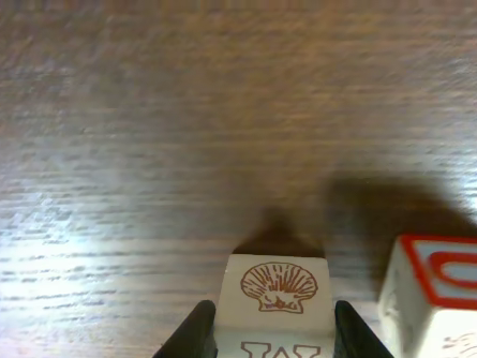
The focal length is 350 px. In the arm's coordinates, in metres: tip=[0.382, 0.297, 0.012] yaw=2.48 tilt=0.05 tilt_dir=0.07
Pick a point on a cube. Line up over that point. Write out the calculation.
Cube: pixel (466, 314)
Spot straight below the gripper: (271, 319)
Gap right in the picture ≈ 0.045 m
Gap up in the picture ≈ 0.014 m
Picture right, in the arm's axes = (cos(yaw), sin(yaw)) = (cos(2.48), sin(2.48)) = (-0.789, 0.614)
Picture up, in the arm's axes = (-sin(yaw), cos(yaw)) = (-0.614, -0.789)
Move = gap right · picture right + gap up · picture up = 0.045 · (-0.789, 0.614) + 0.014 · (-0.614, -0.789) = (-0.044, 0.017) m
New position = tip + move = (0.382, 0.297) + (-0.044, 0.017) = (0.338, 0.314) m
Distance to move = √((-0.044)² + 0.017²) = 0.047 m
Already lined up (within 0.02 m)? 0.047 ≥ 0.02, so no
